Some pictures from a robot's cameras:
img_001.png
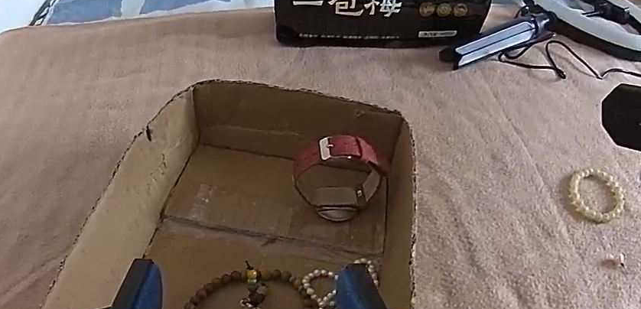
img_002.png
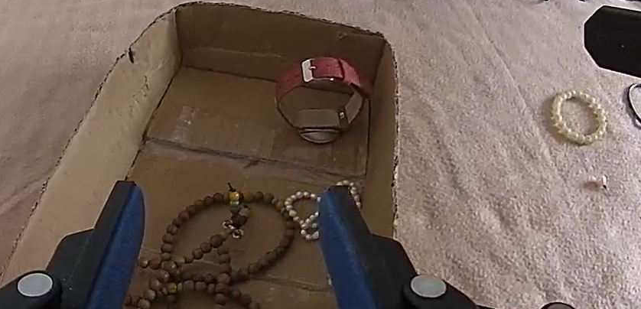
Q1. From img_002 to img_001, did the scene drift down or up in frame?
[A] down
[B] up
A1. A

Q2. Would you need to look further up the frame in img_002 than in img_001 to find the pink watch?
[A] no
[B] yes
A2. B

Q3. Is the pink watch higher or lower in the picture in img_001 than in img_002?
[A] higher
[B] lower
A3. B

